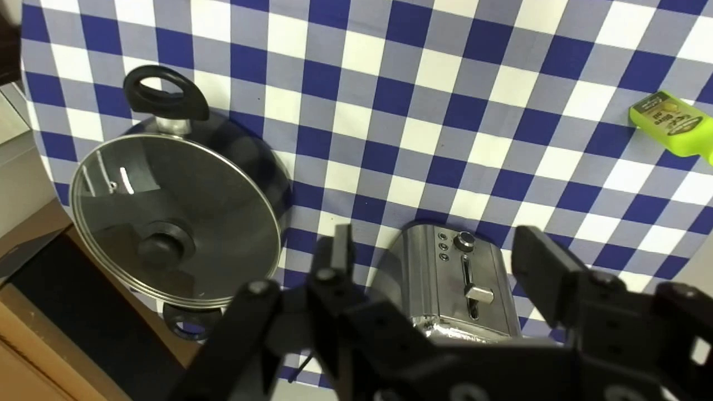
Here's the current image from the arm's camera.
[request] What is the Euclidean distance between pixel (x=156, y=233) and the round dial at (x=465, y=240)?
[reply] 14.5 in.
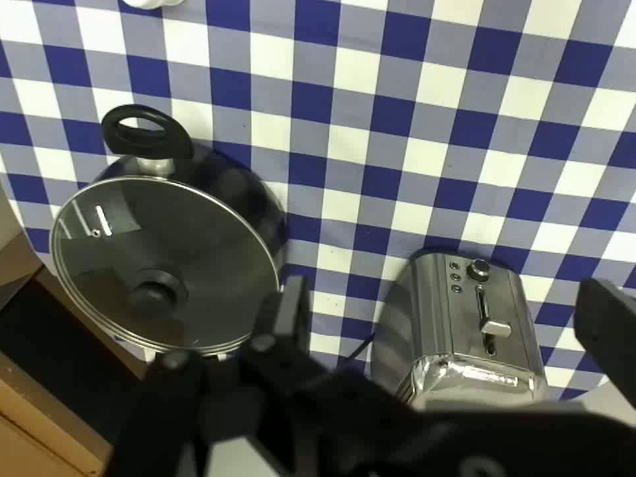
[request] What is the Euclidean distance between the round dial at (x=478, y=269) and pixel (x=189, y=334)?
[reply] 14.4 in.
